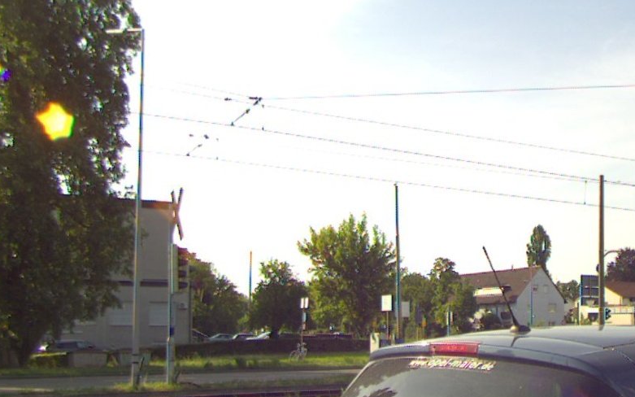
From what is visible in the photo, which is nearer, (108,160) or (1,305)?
(1,305)

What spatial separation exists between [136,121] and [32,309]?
23.5 metres

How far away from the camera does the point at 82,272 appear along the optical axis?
4061 cm

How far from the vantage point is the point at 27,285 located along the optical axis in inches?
1435

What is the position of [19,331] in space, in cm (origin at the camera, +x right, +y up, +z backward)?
(-1309, -583, -3739)

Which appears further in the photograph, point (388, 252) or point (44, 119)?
point (388, 252)

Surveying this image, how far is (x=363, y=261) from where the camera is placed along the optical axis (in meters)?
60.2

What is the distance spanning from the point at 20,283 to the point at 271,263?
21420mm

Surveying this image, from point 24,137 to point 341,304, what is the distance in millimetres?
32861

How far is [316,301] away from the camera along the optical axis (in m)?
61.2

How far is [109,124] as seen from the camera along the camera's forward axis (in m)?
41.3

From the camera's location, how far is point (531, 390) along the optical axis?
6.69 ft

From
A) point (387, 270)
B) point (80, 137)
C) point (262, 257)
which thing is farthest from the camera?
point (387, 270)

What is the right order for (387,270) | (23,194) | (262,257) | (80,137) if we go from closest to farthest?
(23,194)
(80,137)
(262,257)
(387,270)

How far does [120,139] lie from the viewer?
40578mm

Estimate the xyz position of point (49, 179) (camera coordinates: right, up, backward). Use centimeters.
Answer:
(-1095, 59, -3555)

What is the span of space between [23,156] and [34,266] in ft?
15.2

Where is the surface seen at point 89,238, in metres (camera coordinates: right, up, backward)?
(-10.10, -1.89, -37.90)

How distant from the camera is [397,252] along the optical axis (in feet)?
203

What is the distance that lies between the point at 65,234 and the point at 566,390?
3802 cm

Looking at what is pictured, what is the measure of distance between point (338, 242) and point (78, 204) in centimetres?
2358

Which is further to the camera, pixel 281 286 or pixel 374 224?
pixel 374 224

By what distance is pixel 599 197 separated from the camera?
140 ft
